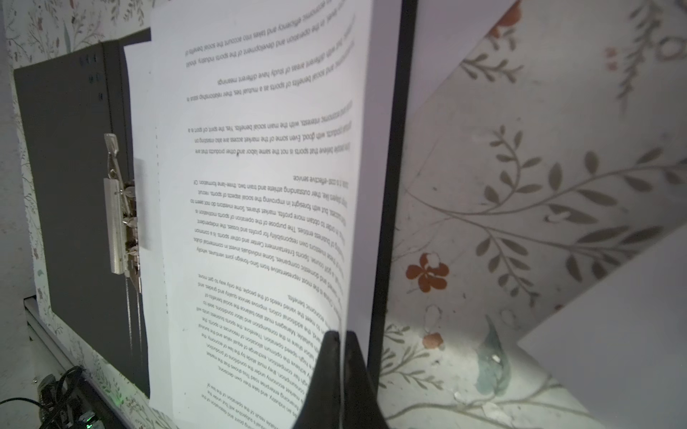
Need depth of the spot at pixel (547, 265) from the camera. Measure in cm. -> 8.6 cm.
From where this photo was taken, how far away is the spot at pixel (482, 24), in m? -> 0.086 m.
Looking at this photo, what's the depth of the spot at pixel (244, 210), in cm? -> 14.3 cm.
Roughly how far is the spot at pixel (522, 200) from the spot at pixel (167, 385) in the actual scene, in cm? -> 29.9 cm.
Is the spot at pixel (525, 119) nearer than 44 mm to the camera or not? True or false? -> False.
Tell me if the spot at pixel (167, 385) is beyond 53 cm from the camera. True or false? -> False.
